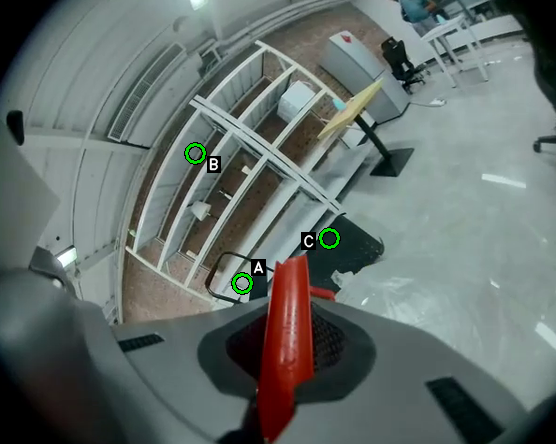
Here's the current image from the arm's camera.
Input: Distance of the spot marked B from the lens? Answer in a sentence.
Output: The distance from the camera to the spot marked B is 1.76 meters.
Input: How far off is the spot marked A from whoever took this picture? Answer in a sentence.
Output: From the lens, the spot marked A is about 2.53 meters away.
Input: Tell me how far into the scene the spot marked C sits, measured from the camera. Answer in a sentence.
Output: From the lens, the spot marked C is about 1.18 meters away.
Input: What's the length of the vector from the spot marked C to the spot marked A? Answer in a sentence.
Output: In the real scene, the spot marked C and the spot marked A are separated by 2.03 meters, point to point.
